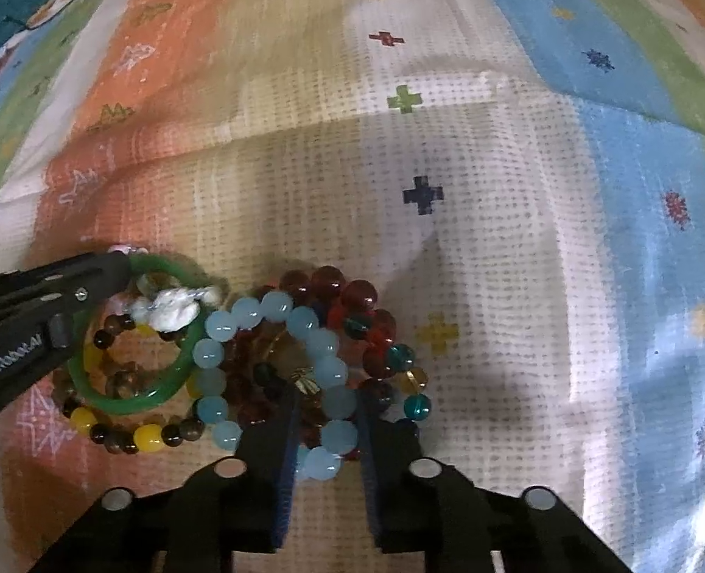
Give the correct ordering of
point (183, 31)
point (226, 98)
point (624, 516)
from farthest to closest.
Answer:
1. point (183, 31)
2. point (226, 98)
3. point (624, 516)

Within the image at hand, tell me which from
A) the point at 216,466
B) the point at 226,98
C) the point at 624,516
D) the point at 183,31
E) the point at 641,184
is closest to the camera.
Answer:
the point at 216,466

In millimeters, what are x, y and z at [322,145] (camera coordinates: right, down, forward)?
(-13, -64, 162)

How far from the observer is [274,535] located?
2.36 inches

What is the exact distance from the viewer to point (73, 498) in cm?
12.4

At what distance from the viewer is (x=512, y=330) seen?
0.426ft

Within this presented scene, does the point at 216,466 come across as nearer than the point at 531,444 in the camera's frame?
Yes

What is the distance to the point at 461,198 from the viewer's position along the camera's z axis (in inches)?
5.77

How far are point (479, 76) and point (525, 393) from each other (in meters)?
0.151

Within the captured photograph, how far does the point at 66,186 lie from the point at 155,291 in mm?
120

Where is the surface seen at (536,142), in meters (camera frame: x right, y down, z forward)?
(0.085, -0.067, 0.149)

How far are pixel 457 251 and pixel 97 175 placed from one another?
0.664 ft

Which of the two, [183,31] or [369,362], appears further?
[183,31]

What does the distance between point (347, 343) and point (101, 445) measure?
0.125 meters

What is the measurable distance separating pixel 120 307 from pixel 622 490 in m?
0.236

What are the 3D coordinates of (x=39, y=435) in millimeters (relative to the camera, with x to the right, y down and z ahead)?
(-161, 74, 131)

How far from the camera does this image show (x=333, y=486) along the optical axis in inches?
4.81

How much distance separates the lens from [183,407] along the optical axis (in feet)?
0.450

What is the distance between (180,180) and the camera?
6.60 inches

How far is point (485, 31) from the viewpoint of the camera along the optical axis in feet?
0.597

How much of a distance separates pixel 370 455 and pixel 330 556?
6.7 centimetres

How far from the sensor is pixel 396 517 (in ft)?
0.215

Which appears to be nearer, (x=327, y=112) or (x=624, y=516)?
(x=624, y=516)
